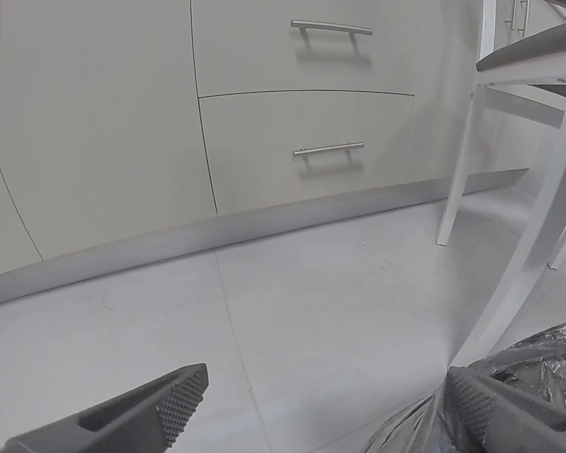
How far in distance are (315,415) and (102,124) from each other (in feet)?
1.756

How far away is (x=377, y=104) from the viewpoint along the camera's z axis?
0.498 m

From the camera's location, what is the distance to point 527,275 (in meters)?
0.179

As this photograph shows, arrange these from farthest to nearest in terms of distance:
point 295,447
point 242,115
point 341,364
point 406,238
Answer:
1. point 406,238
2. point 242,115
3. point 341,364
4. point 295,447

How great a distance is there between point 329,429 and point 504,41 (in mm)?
995

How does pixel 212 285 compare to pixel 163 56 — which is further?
pixel 212 285

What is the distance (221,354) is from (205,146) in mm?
346

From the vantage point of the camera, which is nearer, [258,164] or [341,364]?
[341,364]

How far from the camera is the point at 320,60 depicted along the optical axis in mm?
422

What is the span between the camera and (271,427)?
277 millimetres

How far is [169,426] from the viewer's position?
0.220 feet

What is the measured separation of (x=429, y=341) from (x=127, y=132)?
60.8 centimetres

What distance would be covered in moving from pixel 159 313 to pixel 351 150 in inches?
20.08

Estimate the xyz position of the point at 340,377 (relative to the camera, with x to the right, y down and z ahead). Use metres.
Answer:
(0.079, 0.218, 0.331)

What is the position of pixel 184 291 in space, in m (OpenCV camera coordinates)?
(-0.201, 0.128, 0.505)

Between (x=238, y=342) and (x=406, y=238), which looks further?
(x=406, y=238)

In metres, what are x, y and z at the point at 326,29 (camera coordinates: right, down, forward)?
(0.065, -0.351, 0.392)

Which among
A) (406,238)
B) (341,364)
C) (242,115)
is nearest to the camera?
(341,364)

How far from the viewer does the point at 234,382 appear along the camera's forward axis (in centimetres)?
33.6

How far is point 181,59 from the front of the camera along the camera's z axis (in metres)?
0.360

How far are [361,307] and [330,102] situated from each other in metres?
0.393

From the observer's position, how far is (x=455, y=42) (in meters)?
0.457

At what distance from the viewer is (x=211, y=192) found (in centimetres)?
49.2
